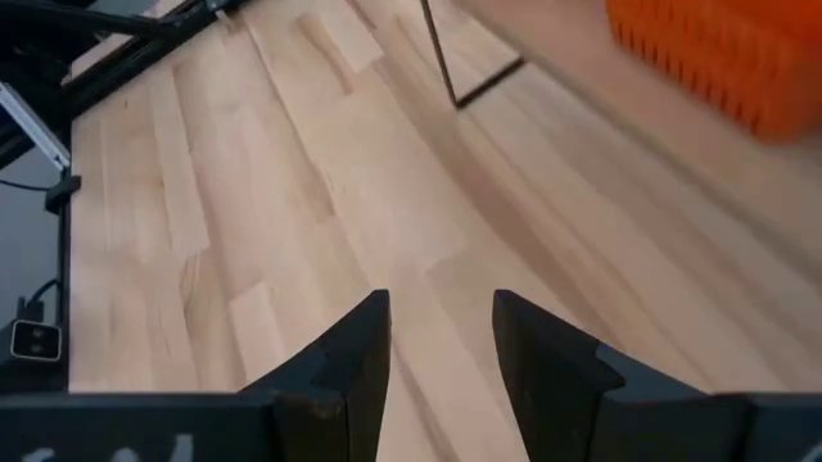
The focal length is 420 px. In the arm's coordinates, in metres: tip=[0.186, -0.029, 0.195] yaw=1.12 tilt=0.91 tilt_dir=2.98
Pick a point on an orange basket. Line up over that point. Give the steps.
Orange basket: at (737, 46)
Going straight down, the gripper lands at: (530, 401)
Error right in the picture ≈ 0.105 m
Error up in the picture ≈ 0.097 m
Picture right, in the arm's axes = (cos(yaw), sin(yaw)) = (cos(1.12), sin(1.12)) = (0.436, 0.900)
Picture up, in the arm's axes = (-sin(yaw), cos(yaw)) = (-0.900, 0.436)
Move = error right * picture right + error up * picture up = 0.105 * (0.436, 0.900) + 0.097 * (-0.900, 0.436) = (-0.042, 0.137) m
Goal = tip + move = (0.186, -0.029) + (-0.042, 0.137) = (0.144, 0.108) m
Distance to move = sqrt((-0.042)^2 + 0.137^2) = 0.143 m
Lined up already (within 0.02 m)? 0.143 >= 0.02, so no
